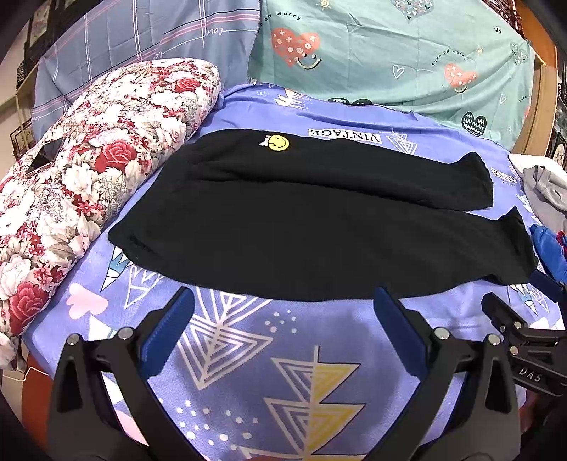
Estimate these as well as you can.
Which is nearest the camera out of the teal sheet at [390, 53] and the surface at [380, 191]? Return JSON. Answer: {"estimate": "surface at [380, 191]"}
Estimate depth: the purple bedsheet at [284, 355]. In centimeters, please. A rough figure will do. Return JSON. Answer: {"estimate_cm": 16}
